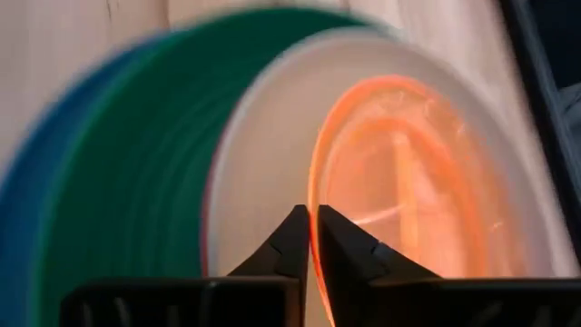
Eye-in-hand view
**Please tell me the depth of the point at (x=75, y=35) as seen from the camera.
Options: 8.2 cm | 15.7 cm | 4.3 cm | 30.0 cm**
15.7 cm

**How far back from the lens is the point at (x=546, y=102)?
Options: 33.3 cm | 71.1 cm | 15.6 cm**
33.3 cm

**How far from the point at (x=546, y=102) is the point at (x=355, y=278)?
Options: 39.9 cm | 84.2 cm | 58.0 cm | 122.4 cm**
39.9 cm

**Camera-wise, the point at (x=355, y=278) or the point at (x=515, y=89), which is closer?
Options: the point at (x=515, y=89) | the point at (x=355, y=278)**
the point at (x=355, y=278)

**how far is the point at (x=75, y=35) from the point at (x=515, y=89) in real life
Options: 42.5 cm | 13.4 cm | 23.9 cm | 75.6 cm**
42.5 cm

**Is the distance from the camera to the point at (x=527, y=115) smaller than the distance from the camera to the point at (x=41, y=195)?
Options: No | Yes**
No

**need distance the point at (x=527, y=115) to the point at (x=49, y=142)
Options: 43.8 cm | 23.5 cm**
43.8 cm

